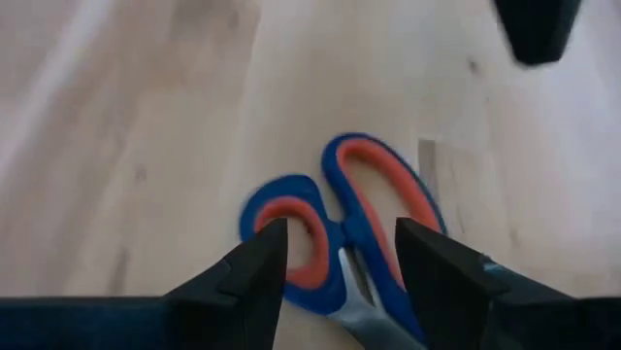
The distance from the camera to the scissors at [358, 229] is 13 centimetres.
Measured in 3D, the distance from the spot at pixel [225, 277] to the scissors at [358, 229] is 8 centimetres.
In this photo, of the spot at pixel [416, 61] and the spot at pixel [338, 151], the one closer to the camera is the spot at pixel [338, 151].
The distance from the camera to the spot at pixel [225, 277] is 6 centimetres.
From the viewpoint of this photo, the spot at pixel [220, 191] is 13 centimetres away.
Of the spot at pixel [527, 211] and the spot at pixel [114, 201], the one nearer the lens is the spot at pixel [114, 201].
